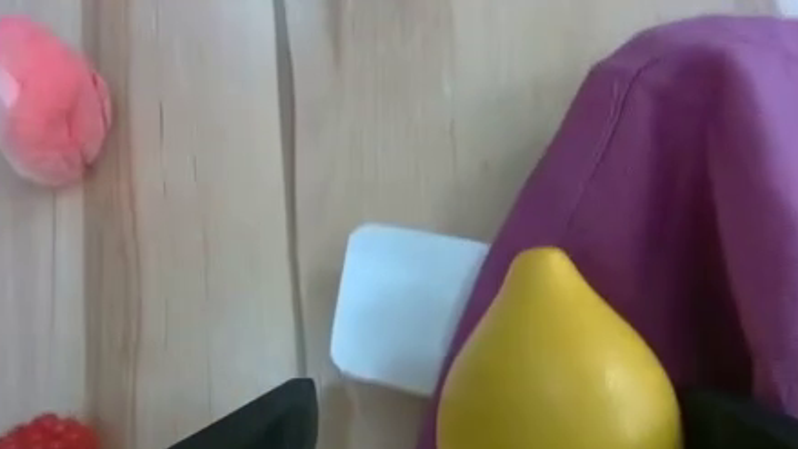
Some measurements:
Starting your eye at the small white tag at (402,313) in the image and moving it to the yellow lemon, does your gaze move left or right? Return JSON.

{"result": "right"}

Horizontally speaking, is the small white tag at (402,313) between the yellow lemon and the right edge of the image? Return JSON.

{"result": "no"}

